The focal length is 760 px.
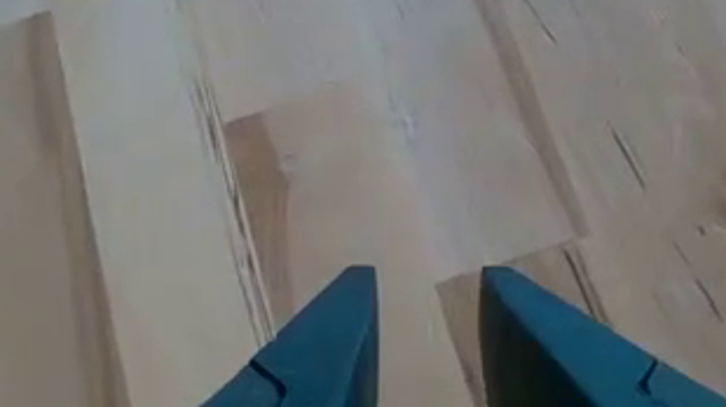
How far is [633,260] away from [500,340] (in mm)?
121

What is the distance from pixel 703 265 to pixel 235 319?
0.413ft

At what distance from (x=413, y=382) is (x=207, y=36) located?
0.12 metres

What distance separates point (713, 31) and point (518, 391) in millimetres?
164

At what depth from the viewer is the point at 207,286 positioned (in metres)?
0.21

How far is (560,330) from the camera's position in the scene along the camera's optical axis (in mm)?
82

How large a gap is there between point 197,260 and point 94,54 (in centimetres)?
7.5

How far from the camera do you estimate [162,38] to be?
232 millimetres

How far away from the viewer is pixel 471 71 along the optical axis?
0.22 meters

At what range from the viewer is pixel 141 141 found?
226 millimetres

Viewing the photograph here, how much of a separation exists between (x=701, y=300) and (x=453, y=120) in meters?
0.08

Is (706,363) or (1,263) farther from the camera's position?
(1,263)

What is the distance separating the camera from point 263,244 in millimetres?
214

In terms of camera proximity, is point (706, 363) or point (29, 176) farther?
point (29, 176)

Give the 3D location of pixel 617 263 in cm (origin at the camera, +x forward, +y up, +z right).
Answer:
(20.1, -1.6, 6.7)

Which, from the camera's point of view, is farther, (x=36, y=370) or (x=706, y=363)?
(x=36, y=370)

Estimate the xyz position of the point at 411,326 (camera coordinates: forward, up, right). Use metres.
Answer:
(0.204, -0.033, 0.013)

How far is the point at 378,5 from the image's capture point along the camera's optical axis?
0.738 feet

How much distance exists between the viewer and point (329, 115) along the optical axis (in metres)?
0.22

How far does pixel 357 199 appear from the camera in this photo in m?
0.21

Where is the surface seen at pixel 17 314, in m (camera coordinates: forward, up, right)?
(0.219, -0.032, -0.099)
